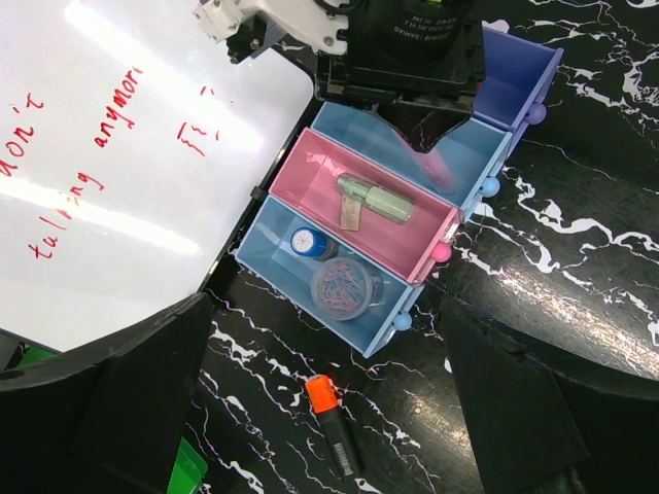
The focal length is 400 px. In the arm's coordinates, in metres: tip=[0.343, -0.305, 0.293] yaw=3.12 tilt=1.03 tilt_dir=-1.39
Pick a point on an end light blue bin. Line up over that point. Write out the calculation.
End light blue bin: pixel (266, 252)
Where the gripper would land: (407, 304)
Error right in the picture ≈ -0.162 m
Error up in the picture ≈ 0.057 m
Picture right, in the arm's axes = (cos(yaw), sin(yaw)) = (cos(3.12), sin(3.12)) = (-1.000, 0.022)
Picture up, in the arm's axes = (-sin(yaw), cos(yaw)) = (-0.022, -1.000)
Move = error right × picture right + error up × picture up = -0.162 × (-1.000, 0.022) + 0.057 × (-0.022, -1.000) = (0.161, -0.061) m
New position = tip + move = (0.343, -0.305) + (0.161, -0.061) = (0.504, -0.366) m
Length of the move = √(0.161² + (-0.061)²) = 0.172 m
Lined up already (within 0.02 m)? 0.172 ≥ 0.02, so no
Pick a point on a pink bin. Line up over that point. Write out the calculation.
Pink bin: pixel (408, 249)
Where the gripper would land: (407, 304)
Error right in the picture ≈ -0.007 m
Error up in the picture ≈ 0.057 m
Picture right, in the arm's axes = (cos(yaw), sin(yaw)) = (cos(3.12), sin(3.12)) = (-1.000, 0.022)
Picture up, in the arm's axes = (-sin(yaw), cos(yaw)) = (-0.022, -1.000)
Move = error right × picture right + error up × picture up = -0.007 × (-1.000, 0.022) + 0.057 × (-0.022, -1.000) = (0.006, -0.057) m
New position = tip + move = (0.343, -0.305) + (0.006, -0.057) = (0.349, -0.362) m
Length of the move = √(0.006² + (-0.057)²) = 0.057 m
Lined up already (within 0.02 m)? 0.057 ≥ 0.02, so no
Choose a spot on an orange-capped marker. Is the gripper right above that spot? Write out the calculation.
Orange-capped marker: pixel (327, 412)
Where the gripper would land: (407, 304)
Error right in the picture ≈ -0.092 m
Error up in the picture ≈ -0.111 m
Picture right, in the arm's axes = (cos(yaw), sin(yaw)) = (cos(3.12), sin(3.12)) = (-1.000, 0.022)
Picture up, in the arm's axes = (-sin(yaw), cos(yaw)) = (-0.022, -1.000)
Move = error right × picture right + error up × picture up = -0.092 × (-1.000, 0.022) + (-0.111) × (-0.022, -1.000) = (0.094, 0.109) m
New position = tip + move = (0.343, -0.305) + (0.094, 0.109) = (0.437, -0.196) m
Length of the move = √(0.094² + 0.109²) = 0.144 m
Lined up (within 0.02 m)? 0.144 ≥ 0.02, so no
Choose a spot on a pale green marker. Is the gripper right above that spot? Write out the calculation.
Pale green marker: pixel (389, 205)
Where the gripper would land: (407, 304)
Error right in the picture ≈ -0.022 m
Error up in the picture ≈ 0.100 m
Picture right, in the arm's axes = (cos(yaw), sin(yaw)) = (cos(3.12), sin(3.12)) = (-1.000, 0.022)
Picture up, in the arm's axes = (-sin(yaw), cos(yaw)) = (-0.022, -1.000)
Move = error right × picture right + error up × picture up = -0.022 × (-1.000, 0.022) + 0.100 × (-0.022, -1.000) = (0.020, -0.100) m
New position = tip + move = (0.343, -0.305) + (0.020, -0.100) = (0.363, -0.405) m
Length of the move = √(0.020² + (-0.100)²) = 0.102 m
Lined up (within 0.02 m)? 0.102 ≥ 0.02, so no
